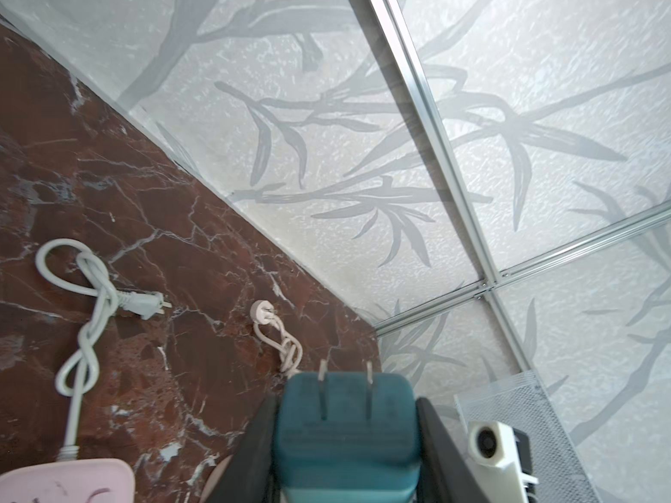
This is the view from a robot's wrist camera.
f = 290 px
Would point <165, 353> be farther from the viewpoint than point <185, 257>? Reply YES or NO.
NO
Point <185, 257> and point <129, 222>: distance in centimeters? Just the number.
7.8
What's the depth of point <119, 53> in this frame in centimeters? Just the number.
42.6
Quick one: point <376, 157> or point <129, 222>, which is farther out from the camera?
point <376, 157>
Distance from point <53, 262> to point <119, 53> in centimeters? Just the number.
29.6
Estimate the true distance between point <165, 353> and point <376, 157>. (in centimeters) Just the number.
44.2
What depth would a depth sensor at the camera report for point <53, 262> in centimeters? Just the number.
30.2
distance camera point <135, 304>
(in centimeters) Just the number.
32.5
